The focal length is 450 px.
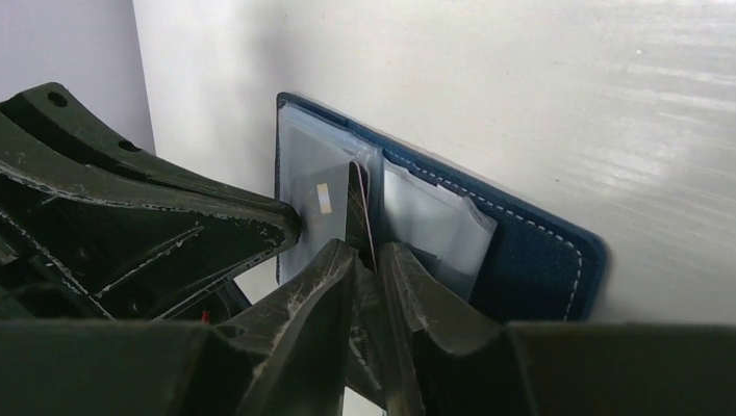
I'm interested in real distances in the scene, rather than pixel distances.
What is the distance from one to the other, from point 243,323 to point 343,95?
0.110 meters

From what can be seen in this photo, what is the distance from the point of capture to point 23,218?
0.163 meters

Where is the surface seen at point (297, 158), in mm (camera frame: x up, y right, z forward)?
(21, -30, 190)

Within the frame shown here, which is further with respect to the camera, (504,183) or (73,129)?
(73,129)

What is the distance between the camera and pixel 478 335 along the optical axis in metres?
0.073

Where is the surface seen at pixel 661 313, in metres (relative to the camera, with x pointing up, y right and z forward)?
(-0.020, 0.056, 0.085)

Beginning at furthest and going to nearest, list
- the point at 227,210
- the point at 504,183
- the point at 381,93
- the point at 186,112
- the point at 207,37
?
the point at 186,112
the point at 207,37
the point at 227,210
the point at 381,93
the point at 504,183

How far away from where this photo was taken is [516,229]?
10.9 centimetres

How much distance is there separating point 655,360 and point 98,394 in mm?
40

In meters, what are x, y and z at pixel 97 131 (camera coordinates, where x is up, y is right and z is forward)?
(0.032, -0.114, 0.189)

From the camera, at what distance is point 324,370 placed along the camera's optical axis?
0.286 feet

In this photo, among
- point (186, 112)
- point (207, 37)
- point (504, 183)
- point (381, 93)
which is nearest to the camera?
point (504, 183)

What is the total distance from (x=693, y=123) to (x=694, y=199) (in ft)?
0.043

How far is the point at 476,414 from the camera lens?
43 millimetres

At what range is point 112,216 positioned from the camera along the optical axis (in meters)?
0.171

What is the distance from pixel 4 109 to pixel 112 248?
6.7cm

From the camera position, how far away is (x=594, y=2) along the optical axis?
0.275 ft

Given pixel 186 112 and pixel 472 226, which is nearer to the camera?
pixel 472 226

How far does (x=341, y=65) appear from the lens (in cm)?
16.6

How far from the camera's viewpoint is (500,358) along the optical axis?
35mm

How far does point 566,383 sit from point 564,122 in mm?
75

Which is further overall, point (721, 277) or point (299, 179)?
point (299, 179)

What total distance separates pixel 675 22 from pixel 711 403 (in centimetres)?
6.8
